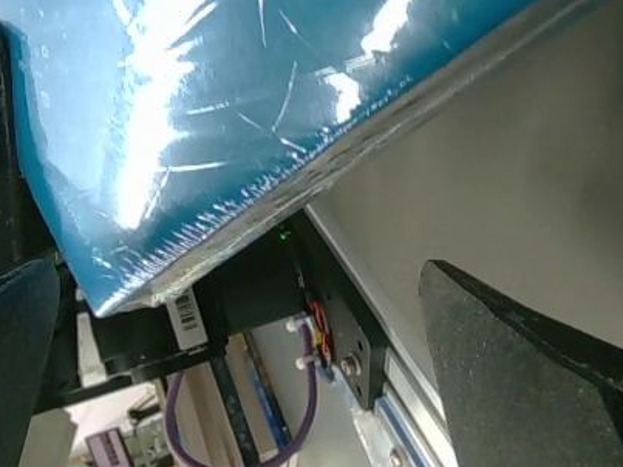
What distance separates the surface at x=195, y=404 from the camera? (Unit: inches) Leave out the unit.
26.4

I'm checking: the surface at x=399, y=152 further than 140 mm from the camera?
yep

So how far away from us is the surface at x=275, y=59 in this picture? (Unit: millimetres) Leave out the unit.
92

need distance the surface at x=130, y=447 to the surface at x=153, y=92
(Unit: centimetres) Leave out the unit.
367.9

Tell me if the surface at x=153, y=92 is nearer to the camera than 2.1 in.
nope

